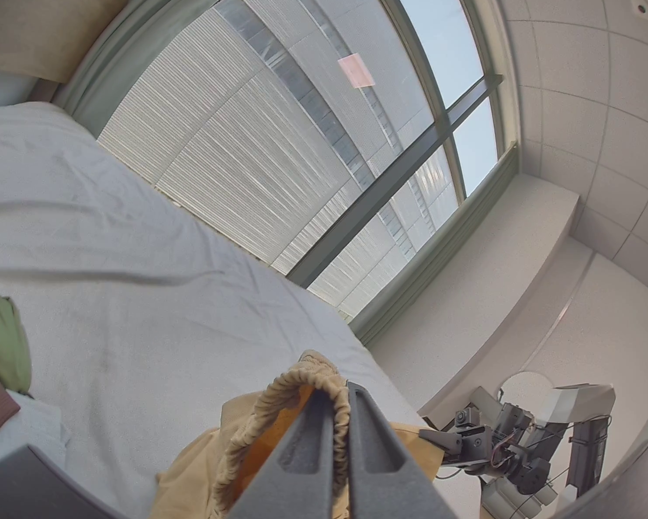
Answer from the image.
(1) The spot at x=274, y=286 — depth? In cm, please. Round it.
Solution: around 102 centimetres
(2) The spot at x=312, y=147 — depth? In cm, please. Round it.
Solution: around 118 centimetres
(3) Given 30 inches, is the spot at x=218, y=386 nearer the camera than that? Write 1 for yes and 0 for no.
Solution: 1
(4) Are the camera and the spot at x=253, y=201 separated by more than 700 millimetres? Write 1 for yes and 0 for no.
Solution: 1
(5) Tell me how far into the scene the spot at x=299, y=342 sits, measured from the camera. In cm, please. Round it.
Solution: around 74 centimetres
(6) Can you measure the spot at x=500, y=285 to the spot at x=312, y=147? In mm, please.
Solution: around 1898 millimetres
